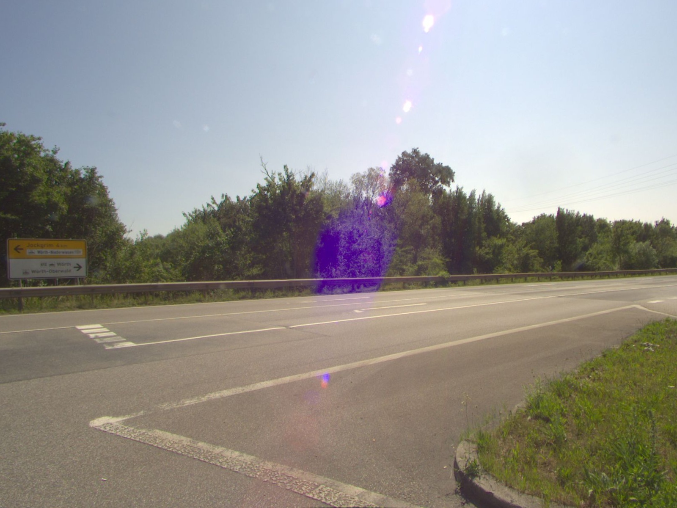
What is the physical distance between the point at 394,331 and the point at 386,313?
369 centimetres

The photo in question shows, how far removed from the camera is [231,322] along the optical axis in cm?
1089

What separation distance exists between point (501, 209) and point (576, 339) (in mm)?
55712

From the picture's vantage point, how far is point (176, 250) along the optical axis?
131ft

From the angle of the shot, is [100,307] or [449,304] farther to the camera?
[449,304]

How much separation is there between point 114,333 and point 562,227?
69556mm

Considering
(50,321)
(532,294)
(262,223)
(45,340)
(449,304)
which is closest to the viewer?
(45,340)

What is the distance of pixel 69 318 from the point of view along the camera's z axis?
458 inches

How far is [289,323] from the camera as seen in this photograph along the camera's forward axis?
10.7 metres

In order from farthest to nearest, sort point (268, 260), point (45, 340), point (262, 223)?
point (268, 260) > point (262, 223) > point (45, 340)

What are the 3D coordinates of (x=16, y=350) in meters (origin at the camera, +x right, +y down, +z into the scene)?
(-5.62, 1.63, 7.40)

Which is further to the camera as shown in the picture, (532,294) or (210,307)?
(532,294)

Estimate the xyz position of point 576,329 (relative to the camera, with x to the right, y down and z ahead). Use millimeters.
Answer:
(5675, 1717, 9717)

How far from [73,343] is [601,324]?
12064mm

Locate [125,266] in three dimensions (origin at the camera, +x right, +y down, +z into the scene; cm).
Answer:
(-997, 58, 1981)

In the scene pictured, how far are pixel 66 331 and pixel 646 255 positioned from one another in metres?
67.3

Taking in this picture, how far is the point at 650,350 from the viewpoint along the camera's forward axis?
21.2ft

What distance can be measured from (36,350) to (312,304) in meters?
9.52

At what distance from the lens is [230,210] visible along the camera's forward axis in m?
43.1

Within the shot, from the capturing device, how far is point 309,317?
39.2ft

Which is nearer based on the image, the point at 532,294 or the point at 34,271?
the point at 34,271

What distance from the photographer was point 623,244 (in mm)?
52368

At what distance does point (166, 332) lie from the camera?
30.7 feet
